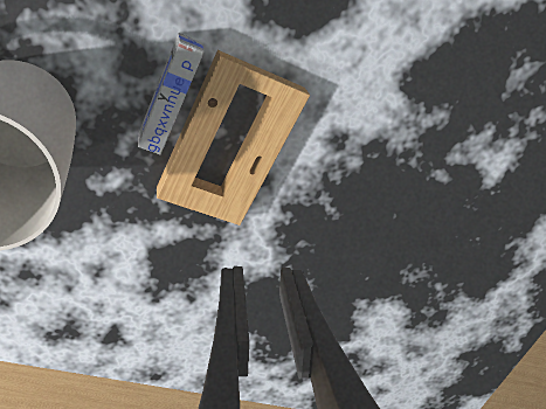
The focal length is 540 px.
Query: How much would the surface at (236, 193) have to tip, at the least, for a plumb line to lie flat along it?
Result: Around 90°.
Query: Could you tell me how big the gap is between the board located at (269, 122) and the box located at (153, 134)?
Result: Around 0.5 inches.
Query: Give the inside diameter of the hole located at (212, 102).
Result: Around 0.3 inches.
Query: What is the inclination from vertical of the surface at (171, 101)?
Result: Around 90°.
